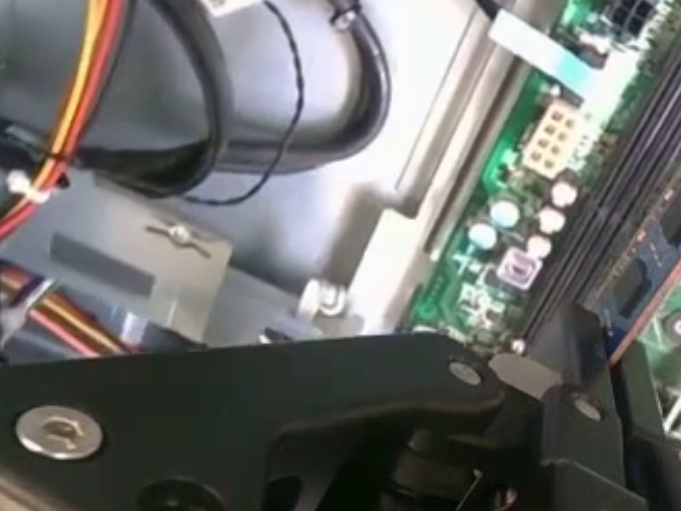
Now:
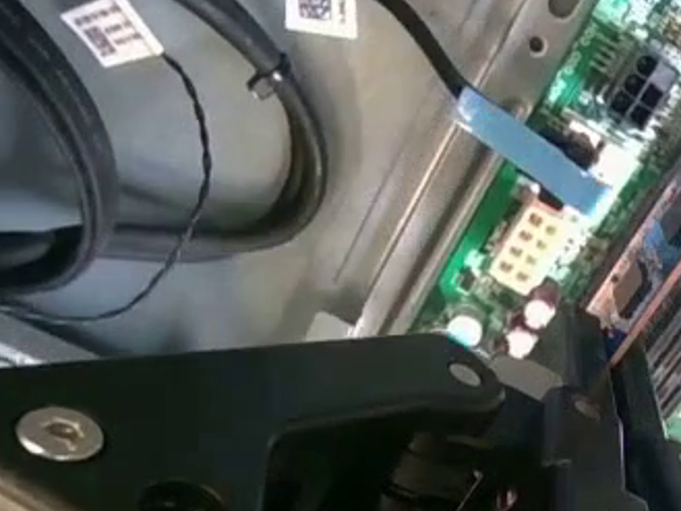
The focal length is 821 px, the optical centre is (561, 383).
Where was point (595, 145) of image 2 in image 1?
[601, 54]
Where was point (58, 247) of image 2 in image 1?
[187, 158]
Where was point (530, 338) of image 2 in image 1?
[557, 214]
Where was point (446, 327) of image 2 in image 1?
[488, 214]
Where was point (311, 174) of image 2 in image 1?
[378, 93]
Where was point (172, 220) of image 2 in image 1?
[273, 136]
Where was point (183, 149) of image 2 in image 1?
[280, 75]
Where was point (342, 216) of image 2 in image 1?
[402, 129]
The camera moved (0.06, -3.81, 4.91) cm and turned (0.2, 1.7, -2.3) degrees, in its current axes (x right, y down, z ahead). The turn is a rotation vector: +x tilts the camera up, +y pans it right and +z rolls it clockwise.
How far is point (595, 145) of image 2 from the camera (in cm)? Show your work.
Match in image 1: (601, 54)
Lens distortion: small
Without the rotation = (601, 54) rotated by (-0.2, -1.7, 2.3) degrees = (590, 59)
Disparity in y = 59 − 145 = -86 px
Pixels from centre = 59 − 383 = -324 px
Depth = (focal length × move down − pixels from centre × move ahead) / disparity = (821 × (-3.81) − (-324) × 4.91) / (-86) = (-3128.01 − (-1590.84)) / (-86) = -1537.17 / (-86) = 17.9 cm
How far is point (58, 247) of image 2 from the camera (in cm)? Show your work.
Match in image 1: (187, 158)
Lens distortion: small
Without the rotation = (187, 158) rotated by (-0.2, -1.7, 2.3) degrees = (167, 142)
Disparity in x = 167 − 58 = 109 px
Pixels from centre = 167 − 561 = -394 px
Depth = (focal length × move right − pixels from centre × move ahead) / disparity = (821 × 0.06 − (-394) × 4.91) / 109 = (49.26 − (-1934.54)) / 109 = 1983.8 / 109 = 18.2 cm
